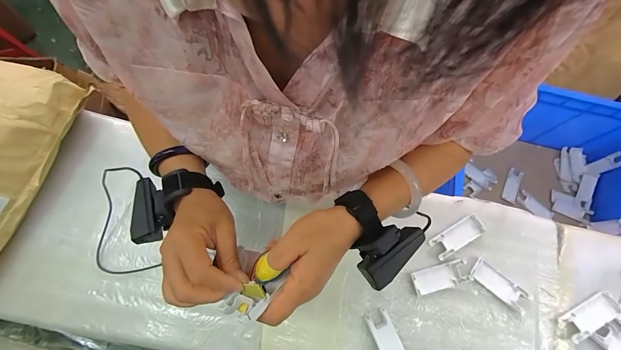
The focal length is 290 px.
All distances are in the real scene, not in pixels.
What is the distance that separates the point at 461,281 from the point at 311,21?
20.20 inches

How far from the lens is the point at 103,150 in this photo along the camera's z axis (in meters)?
0.58

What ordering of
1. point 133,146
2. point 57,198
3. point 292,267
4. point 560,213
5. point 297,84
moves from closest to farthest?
point 297,84 < point 292,267 < point 57,198 < point 133,146 < point 560,213

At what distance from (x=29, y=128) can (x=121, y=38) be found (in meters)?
0.43

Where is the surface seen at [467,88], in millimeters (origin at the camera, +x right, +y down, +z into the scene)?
(116, -64, 218)

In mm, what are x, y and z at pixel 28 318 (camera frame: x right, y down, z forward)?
(-449, 228, 469)

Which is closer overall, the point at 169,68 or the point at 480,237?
the point at 169,68

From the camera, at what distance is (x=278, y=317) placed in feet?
0.86

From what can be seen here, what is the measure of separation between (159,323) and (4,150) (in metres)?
0.38

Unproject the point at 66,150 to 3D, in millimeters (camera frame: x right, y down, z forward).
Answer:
(-457, -45, 552)

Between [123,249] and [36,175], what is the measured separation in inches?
7.64

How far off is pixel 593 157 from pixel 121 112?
1.55m

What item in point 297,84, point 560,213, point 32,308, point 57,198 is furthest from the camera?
point 560,213

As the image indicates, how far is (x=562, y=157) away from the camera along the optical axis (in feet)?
2.89

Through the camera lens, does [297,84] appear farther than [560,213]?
No

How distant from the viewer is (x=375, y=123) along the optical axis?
0.838 ft

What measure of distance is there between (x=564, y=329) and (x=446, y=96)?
532mm

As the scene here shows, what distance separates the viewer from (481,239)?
53.9cm

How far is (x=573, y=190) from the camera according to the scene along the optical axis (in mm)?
858

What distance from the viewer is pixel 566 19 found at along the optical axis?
176 millimetres

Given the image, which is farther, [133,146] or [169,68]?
[133,146]

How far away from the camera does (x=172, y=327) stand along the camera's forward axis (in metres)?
0.48

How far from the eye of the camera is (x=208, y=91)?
0.26m
